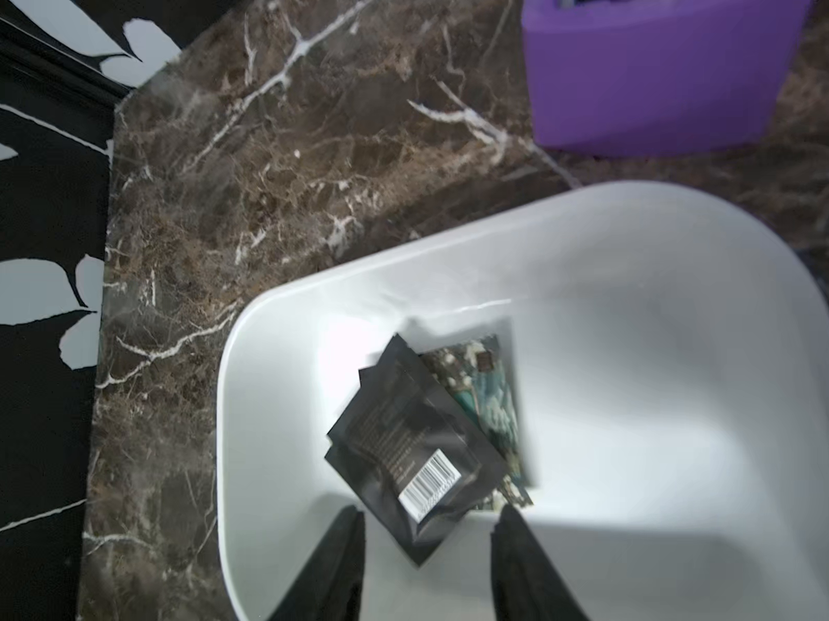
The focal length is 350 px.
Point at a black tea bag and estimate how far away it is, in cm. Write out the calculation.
Location: (415, 446)
Endpoints: (357, 391), (465, 515)
Apparent size = sqrt((465 - 357)^2 + (515 - 391)^2) = 164 px
Physical size ≈ 8.4 cm
Distance from the camera = focal length * physical size / apparent size = 350 * 8.4 / 164 = 17.9 cm
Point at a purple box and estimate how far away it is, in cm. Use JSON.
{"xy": [657, 80], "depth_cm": 12.4}
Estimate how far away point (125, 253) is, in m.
0.419
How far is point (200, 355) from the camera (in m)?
0.324
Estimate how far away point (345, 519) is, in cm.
8.3
